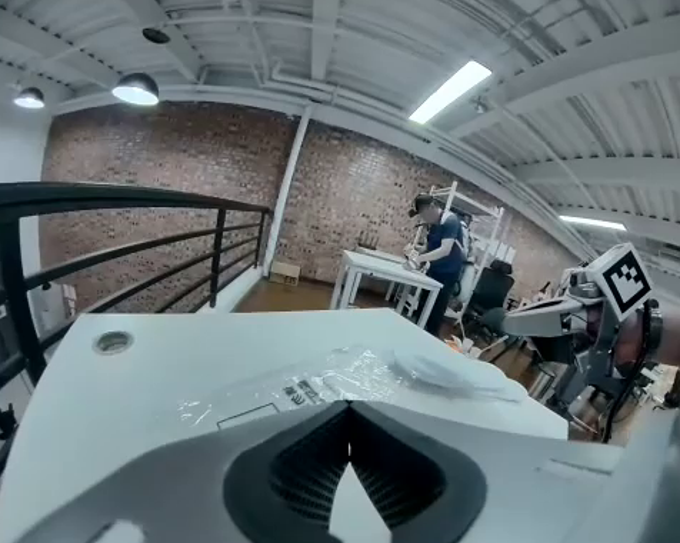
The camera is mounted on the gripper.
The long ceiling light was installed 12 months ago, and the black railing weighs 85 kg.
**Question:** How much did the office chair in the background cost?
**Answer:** The photo can't show what the chair cost.

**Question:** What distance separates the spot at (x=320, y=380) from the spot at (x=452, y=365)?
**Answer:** Approx. 12.7 inches

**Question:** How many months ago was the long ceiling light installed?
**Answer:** The long ceiling light was installed 12 months ago.

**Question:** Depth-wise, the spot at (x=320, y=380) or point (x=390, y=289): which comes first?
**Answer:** The spot at (x=320, y=380)

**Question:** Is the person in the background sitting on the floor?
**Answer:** No, the person is standing at a table.

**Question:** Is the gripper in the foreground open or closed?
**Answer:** It looks closed.

